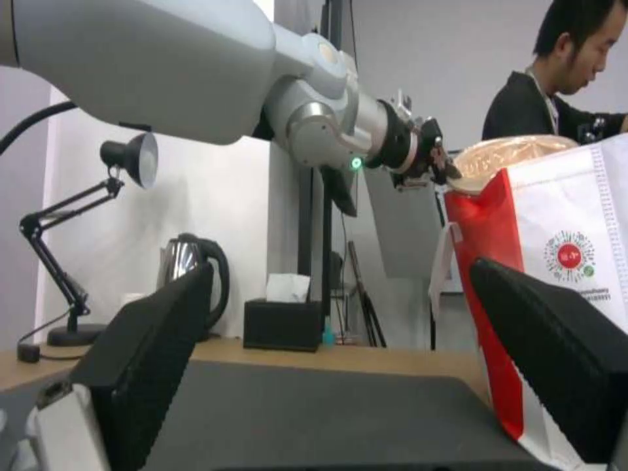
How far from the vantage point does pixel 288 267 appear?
113.1 cm

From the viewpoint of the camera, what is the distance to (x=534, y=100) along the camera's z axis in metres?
1.085

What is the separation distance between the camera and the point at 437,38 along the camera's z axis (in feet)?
9.724

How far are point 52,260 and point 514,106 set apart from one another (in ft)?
4.803

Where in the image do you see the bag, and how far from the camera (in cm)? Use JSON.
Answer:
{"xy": [562, 263], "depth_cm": 36.1}

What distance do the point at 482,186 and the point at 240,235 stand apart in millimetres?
726

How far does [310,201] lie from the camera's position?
1082mm

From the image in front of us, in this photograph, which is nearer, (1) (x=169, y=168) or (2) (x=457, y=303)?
(1) (x=169, y=168)

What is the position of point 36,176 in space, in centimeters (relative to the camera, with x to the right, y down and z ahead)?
(-97.9, -15.7, 111.1)

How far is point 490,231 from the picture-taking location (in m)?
0.414

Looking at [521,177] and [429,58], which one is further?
[429,58]

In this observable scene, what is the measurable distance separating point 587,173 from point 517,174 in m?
0.067

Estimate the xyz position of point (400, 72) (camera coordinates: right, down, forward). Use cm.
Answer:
(77.1, -114.9, 301.6)

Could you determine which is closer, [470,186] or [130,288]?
[470,186]

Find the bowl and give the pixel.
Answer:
[511, 152]

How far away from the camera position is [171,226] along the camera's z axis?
3.419 feet

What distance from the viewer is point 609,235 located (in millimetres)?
350

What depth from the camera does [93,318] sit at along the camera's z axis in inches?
42.53

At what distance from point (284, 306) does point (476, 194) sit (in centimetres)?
54.3
